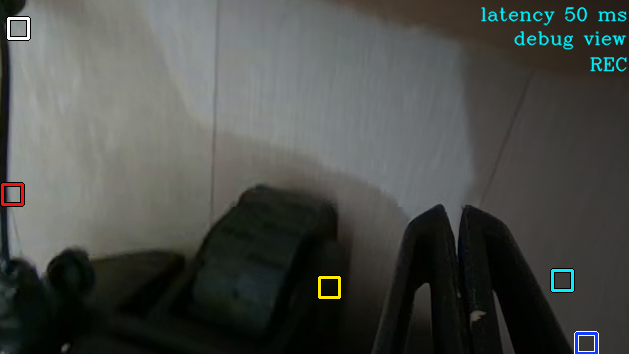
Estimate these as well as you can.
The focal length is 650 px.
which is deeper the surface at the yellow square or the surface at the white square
The surface at the white square
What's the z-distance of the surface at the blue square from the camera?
18.5 inches
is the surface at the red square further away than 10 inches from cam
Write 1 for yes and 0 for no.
1
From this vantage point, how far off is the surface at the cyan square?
17.8 inches
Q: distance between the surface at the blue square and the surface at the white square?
20.0 inches
